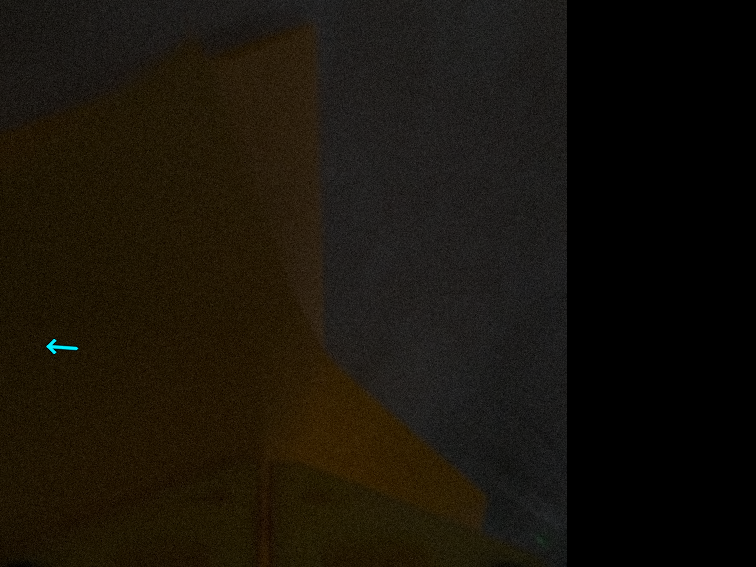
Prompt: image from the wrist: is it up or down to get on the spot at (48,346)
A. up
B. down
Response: A

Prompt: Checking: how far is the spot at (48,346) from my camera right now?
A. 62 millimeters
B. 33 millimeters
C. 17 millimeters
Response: A

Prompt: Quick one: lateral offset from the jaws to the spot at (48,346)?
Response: 20 millimeters to the left.

